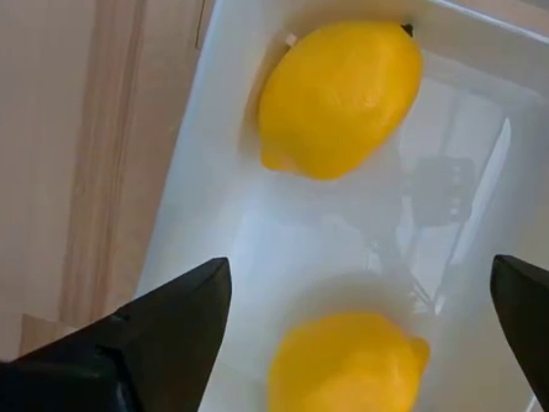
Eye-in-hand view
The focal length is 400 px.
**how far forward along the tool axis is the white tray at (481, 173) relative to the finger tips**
Approximately 7.8 cm.

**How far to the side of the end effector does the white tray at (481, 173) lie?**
That's 6.3 cm right.

